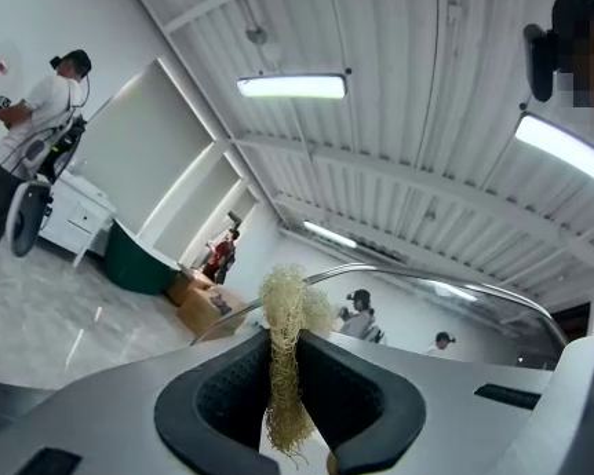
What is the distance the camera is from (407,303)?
13.624 feet

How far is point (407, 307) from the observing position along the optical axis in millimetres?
4120

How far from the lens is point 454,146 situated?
159.0 centimetres

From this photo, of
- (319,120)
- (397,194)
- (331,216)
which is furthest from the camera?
(331,216)

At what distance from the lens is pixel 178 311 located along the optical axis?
2.504m

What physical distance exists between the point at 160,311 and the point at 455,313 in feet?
17.560

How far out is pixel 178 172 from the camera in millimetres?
2867

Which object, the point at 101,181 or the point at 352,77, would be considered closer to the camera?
the point at 352,77

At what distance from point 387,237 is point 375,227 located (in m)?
0.282

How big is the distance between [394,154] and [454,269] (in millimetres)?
2348

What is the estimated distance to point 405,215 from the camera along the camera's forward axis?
2927 mm

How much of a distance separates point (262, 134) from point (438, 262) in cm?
357.8

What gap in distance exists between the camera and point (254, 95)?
1.833 metres

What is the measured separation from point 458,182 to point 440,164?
288mm

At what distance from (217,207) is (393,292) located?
159.82 inches

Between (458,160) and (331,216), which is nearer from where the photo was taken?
(458,160)

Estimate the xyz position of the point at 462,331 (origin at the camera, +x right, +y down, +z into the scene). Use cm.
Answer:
(350.0, 199.2, 363.5)

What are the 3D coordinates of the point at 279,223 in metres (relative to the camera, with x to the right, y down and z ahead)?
(-0.434, -0.337, 5.072)

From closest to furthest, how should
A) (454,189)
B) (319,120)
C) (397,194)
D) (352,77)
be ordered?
(352,77) → (454,189) → (319,120) → (397,194)

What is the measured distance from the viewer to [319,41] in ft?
4.426

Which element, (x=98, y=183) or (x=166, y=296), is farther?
(x=166, y=296)

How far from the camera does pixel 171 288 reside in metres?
2.715

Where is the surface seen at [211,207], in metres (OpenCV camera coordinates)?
(-1.586, -0.562, 3.665)
